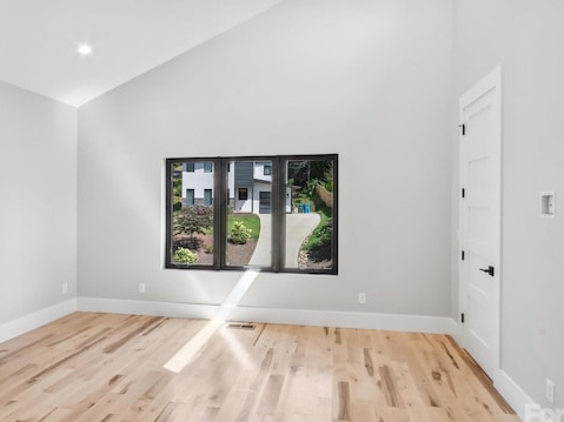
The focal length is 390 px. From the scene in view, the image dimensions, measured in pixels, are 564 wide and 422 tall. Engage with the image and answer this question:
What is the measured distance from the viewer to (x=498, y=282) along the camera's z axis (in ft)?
9.41

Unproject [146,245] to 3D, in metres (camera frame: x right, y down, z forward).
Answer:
(-1.68, 0.42, 4.73)

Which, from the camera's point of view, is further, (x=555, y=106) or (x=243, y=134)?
(x=243, y=134)

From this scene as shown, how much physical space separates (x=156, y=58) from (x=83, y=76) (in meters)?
0.82

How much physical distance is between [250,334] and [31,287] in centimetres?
245

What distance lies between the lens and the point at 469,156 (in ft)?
11.9

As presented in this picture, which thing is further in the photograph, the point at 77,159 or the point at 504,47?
the point at 77,159

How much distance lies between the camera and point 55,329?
13.6 ft

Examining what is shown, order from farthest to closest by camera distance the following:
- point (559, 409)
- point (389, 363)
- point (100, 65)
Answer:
point (100, 65), point (389, 363), point (559, 409)

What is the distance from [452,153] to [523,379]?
2.33 metres

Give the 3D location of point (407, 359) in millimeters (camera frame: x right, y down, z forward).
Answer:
(1125, 1331, 3474)

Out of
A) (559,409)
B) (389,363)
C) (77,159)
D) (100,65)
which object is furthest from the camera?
(77,159)

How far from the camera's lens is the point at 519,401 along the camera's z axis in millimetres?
2509

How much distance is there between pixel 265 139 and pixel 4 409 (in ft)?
11.2

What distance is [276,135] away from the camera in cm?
450

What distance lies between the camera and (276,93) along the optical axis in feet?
14.8

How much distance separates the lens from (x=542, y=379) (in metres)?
2.27

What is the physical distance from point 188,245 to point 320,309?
180 centimetres

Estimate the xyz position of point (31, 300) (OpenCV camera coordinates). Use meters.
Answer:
(-2.75, 0.98, 4.13)

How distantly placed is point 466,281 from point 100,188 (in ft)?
14.0

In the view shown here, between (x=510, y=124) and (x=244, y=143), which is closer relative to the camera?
(x=510, y=124)

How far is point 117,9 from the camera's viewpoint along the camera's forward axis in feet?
11.0

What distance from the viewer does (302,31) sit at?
449 cm
